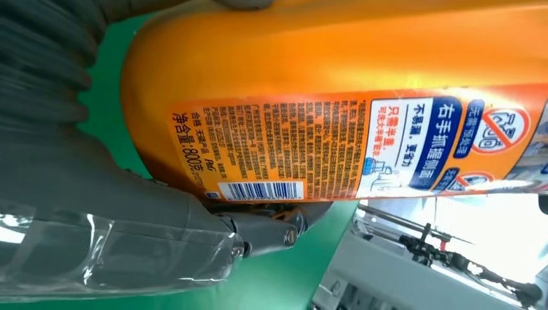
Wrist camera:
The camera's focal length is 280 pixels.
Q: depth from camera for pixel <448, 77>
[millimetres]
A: About 113 mm.
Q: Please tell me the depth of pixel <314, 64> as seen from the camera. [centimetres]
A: I'd say 11.6 cm.
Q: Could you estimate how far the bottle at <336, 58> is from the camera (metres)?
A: The camera is 0.115 m from the bottle at <336, 58>.
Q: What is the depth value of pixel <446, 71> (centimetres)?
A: Around 11.3 cm.
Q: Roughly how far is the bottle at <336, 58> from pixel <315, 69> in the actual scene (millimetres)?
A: I'd say 10 mm.
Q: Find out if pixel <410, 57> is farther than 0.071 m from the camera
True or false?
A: True
